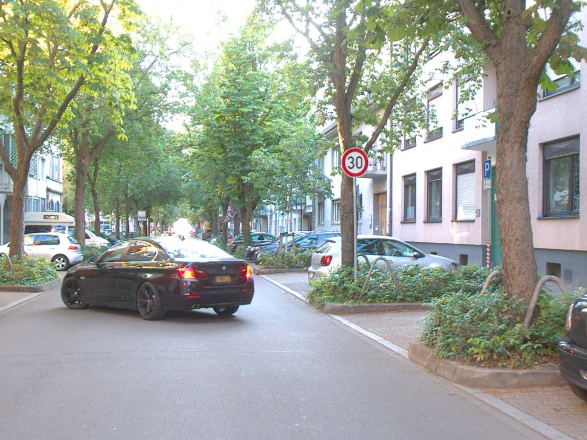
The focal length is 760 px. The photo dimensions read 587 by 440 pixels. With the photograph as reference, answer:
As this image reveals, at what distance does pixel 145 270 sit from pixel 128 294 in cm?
100

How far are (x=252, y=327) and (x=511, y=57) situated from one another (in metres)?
5.99

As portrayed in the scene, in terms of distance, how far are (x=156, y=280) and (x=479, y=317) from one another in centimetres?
640

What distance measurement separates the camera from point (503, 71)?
28.5ft

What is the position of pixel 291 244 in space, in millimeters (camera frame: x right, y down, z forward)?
(-85, 987, 32302)

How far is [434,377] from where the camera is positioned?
8.29 m

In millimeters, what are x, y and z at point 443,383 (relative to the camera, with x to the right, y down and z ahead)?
(1563, 1628, 7958)

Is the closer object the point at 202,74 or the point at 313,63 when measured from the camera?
the point at 313,63

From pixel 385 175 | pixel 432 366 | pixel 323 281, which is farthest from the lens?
pixel 385 175

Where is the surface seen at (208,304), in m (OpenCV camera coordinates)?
(-1.44, 1.37, 12.95)

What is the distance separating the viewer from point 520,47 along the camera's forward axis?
8.61 m

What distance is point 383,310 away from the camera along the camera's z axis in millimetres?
15047

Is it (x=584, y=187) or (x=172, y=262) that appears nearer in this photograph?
(x=172, y=262)

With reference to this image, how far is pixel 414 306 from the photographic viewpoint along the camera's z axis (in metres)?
15.2

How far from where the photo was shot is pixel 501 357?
8.13 m

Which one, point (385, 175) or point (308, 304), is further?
point (385, 175)

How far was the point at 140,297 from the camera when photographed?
13.6 metres

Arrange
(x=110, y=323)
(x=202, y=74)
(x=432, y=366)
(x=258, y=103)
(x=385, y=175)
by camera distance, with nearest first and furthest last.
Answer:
(x=432, y=366) → (x=110, y=323) → (x=202, y=74) → (x=385, y=175) → (x=258, y=103)

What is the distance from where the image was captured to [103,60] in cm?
1878

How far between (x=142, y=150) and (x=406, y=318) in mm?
32522

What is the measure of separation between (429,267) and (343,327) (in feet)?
17.0

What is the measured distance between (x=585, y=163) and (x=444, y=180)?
32.4 feet

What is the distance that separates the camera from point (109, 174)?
45804 millimetres
